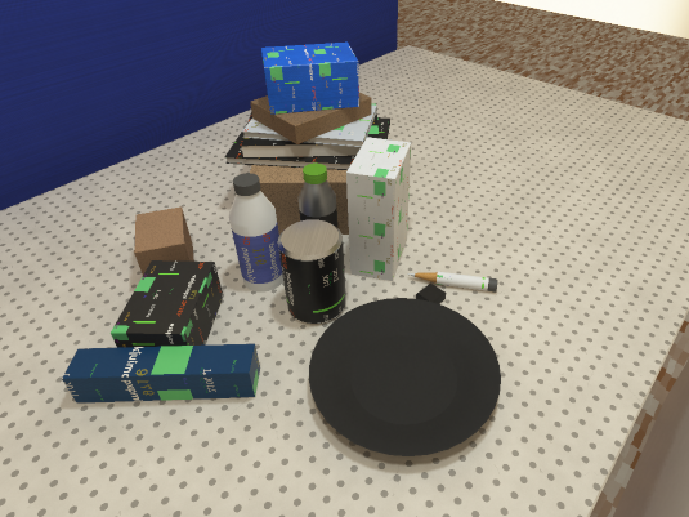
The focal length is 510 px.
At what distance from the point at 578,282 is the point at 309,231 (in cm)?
36.9

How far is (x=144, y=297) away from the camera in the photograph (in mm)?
602

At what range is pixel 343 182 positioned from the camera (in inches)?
28.01

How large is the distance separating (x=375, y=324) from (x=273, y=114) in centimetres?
32.7

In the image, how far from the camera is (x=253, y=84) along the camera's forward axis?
115.8 cm

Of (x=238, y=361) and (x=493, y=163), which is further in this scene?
(x=493, y=163)

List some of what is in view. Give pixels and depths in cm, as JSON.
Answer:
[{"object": "marker", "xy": [459, 280], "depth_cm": 66.4}, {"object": "box", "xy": [311, 78], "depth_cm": 69.4}]

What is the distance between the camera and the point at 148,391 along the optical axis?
0.557m

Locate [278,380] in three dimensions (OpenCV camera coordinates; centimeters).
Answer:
(-7.1, 13.4, 57.8)

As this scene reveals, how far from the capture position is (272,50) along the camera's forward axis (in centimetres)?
72.4

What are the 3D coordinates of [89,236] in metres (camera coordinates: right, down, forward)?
(-0.375, -0.033, 0.793)

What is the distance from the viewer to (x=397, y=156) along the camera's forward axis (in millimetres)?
623

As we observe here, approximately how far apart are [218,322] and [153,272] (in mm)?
96

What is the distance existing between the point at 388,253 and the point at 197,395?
0.907 ft

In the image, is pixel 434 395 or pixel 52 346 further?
pixel 52 346

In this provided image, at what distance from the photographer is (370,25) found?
134.8 centimetres

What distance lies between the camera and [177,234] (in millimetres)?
677

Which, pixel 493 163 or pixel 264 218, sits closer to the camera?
pixel 264 218
